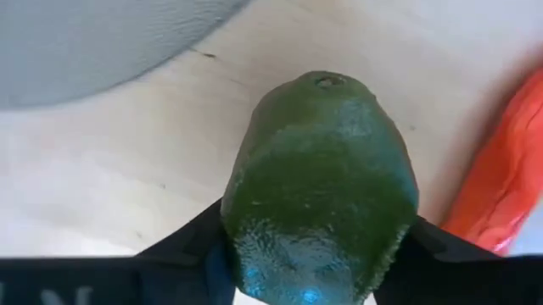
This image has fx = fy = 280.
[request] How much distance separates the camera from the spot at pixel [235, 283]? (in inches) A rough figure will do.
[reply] ~3 inches
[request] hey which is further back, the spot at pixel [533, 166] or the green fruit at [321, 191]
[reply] the spot at pixel [533, 166]
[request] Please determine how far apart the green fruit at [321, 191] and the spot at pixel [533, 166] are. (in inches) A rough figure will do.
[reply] ~3 inches
